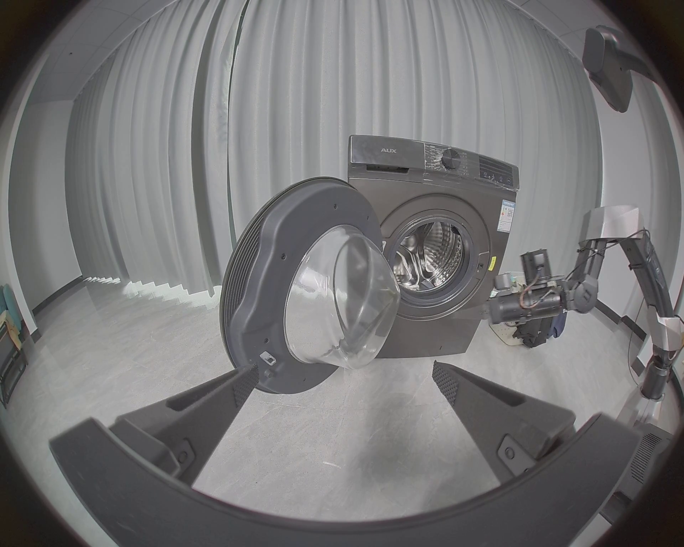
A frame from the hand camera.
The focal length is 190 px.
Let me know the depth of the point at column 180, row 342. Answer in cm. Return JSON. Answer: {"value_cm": 76.6}
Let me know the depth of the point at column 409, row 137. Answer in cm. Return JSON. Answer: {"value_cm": 84.6}
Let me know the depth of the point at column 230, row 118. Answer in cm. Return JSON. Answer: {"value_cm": 77.9}
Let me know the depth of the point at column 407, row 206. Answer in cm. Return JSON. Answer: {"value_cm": 50.9}
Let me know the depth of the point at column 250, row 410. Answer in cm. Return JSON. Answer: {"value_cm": 52.5}
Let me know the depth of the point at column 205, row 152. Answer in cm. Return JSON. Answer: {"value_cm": 83.4}
